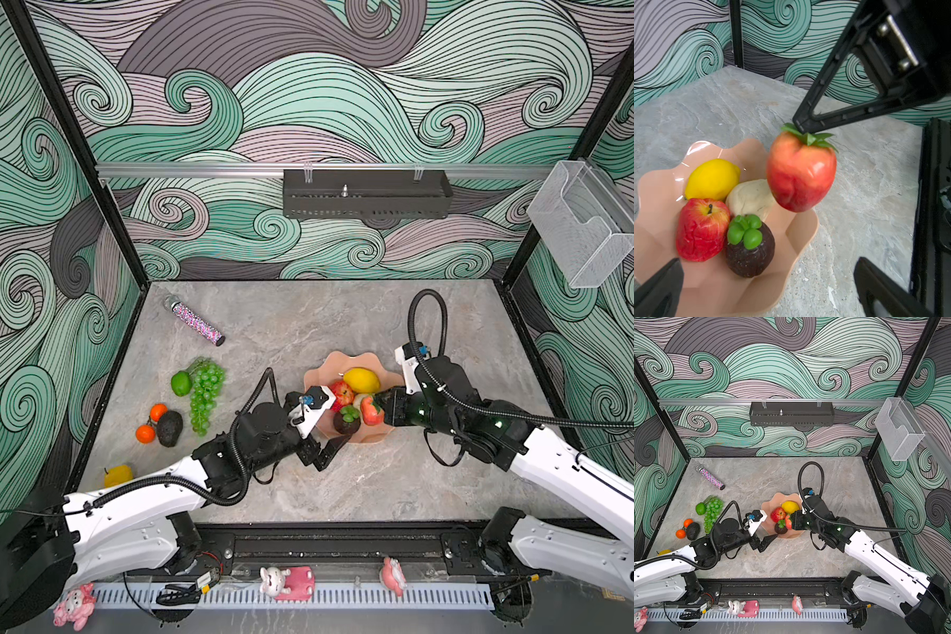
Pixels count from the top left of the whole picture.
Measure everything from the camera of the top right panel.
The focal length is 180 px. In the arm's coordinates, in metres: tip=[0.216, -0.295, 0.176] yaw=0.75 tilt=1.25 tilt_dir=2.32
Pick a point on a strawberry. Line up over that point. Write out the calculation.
Strawberry: pixel (801, 176)
Going straight down, the gripper lands at: (765, 304)
Error right in the picture ≈ 0.025 m
Error up in the picture ≈ 0.055 m
Picture right, in the arm's axes = (cos(yaw), sin(yaw)) = (cos(0.75), sin(0.75)) = (0.732, 0.682)
Picture up, in the arm's axes = (-sin(yaw), cos(yaw)) = (-0.682, 0.732)
Move = error right · picture right + error up · picture up = 0.025 · (0.732, 0.682) + 0.055 · (-0.682, 0.732) = (-0.019, 0.057) m
Goal = tip + move = (0.216, -0.295) + (-0.019, 0.057) = (0.197, -0.238) m
Length of the move = √((-0.019)² + 0.057²) = 0.060 m
Lined up before the move (within 0.02 m)? 0.060 ≥ 0.02, so no
